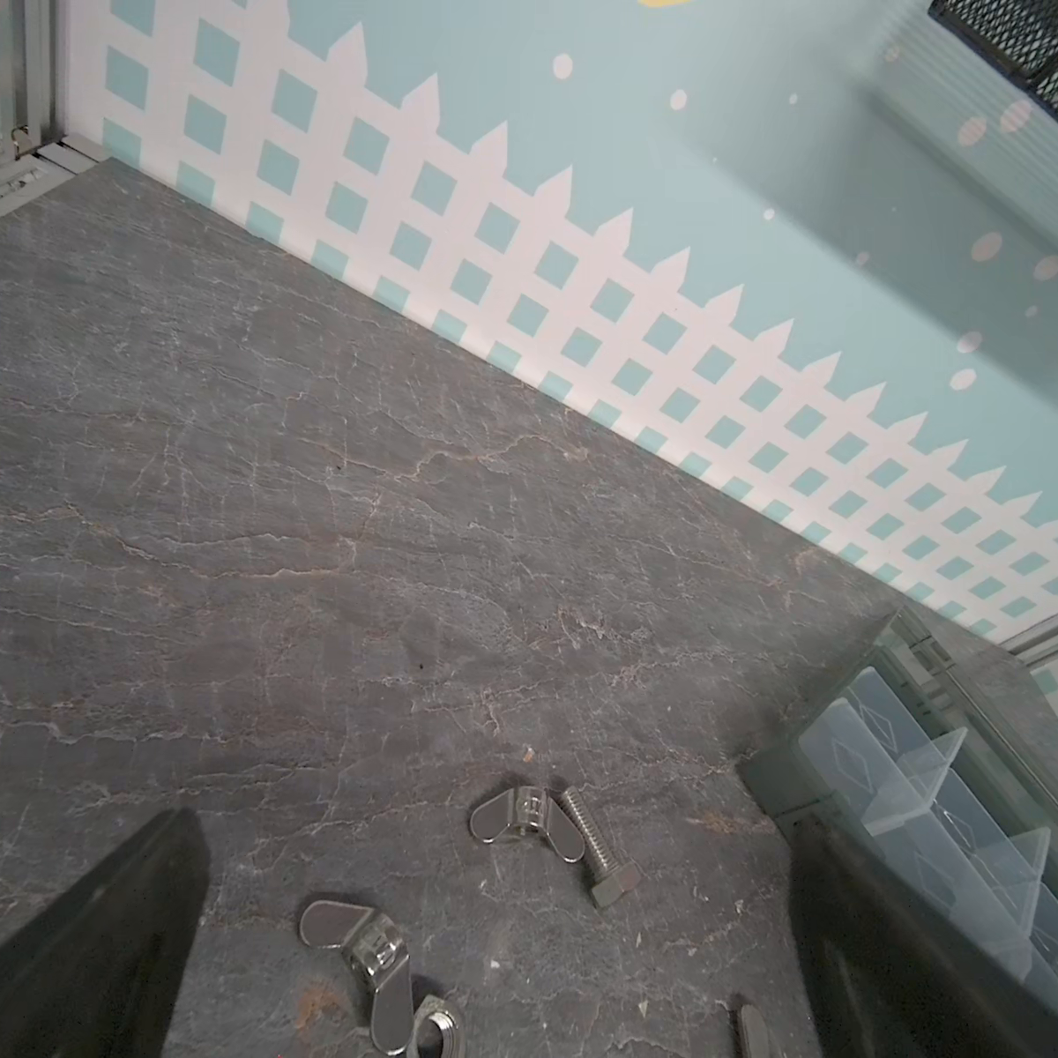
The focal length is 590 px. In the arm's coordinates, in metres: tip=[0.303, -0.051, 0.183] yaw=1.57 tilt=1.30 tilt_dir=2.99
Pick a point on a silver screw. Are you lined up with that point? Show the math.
Silver screw: pixel (595, 848)
Spot straight below the gripper: (243, 1018)
Error right in the picture: about 0.147 m
Error up in the picture: about 0.066 m
Picture right, in the arm's axes = (cos(yaw), sin(yaw)) = (cos(1.57), sin(1.57)) = (0.001, 1.000)
Picture up, in the arm's axes = (-sin(yaw), cos(yaw)) = (-1.000, 0.001)
Move = error right * picture right + error up * picture up = 0.147 * (0.001, 1.000) + 0.066 * (-1.000, 0.001) = (-0.066, 0.147) m
New position = tip + move = (0.303, -0.051) + (-0.066, 0.147) = (0.237, 0.096) m
Distance to move = sqrt((-0.066)^2 + 0.147^2) = 0.161 m
Lined up (within 0.02 m)? 0.161 >= 0.02, so no
